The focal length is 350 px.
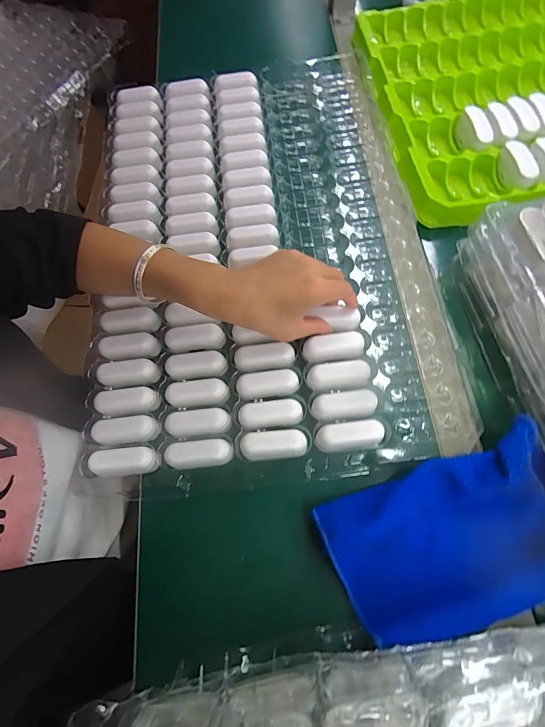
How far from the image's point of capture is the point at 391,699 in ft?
0.780

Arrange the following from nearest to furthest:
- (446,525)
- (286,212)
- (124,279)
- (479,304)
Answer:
(446,525), (124,279), (479,304), (286,212)

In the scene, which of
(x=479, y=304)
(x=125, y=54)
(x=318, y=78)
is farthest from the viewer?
(x=125, y=54)

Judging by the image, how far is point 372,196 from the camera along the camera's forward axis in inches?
17.77

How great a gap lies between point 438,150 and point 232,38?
869 mm

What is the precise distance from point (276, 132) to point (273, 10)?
0.491 metres

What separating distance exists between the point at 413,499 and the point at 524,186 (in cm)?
39.2

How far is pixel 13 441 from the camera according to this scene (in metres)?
0.256

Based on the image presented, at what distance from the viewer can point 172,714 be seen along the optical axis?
0.811ft

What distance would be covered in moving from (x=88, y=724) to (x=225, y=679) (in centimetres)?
9.2

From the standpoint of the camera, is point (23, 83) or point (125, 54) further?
point (125, 54)

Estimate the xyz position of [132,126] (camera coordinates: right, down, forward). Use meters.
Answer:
(-0.200, -0.339, 0.493)

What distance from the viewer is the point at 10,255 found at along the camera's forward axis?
1.027ft

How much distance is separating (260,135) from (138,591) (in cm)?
55.1

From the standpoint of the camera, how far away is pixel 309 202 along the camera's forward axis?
461 mm

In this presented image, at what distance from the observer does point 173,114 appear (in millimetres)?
489

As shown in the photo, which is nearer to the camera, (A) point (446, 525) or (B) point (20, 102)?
(A) point (446, 525)

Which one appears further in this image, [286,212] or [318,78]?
[318,78]

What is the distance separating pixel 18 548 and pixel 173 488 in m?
0.134

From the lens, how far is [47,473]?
0.929ft

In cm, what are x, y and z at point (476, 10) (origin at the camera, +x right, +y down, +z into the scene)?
(32.3, -56.0, 55.0)

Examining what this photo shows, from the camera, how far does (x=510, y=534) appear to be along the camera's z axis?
0.974ft

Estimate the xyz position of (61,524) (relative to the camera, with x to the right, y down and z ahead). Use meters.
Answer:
(-0.190, 0.145, 0.318)
